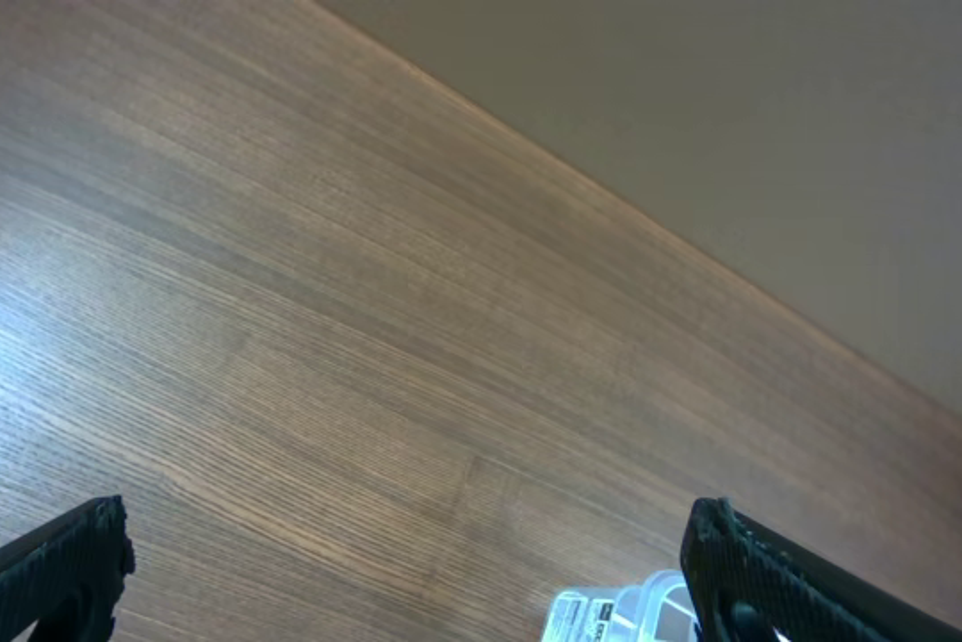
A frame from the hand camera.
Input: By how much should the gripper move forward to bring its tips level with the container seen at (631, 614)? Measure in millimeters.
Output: About 122 millimeters.
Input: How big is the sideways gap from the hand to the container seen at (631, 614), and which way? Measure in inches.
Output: Right 4.4 inches.
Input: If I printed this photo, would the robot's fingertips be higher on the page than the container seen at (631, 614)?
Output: Yes.
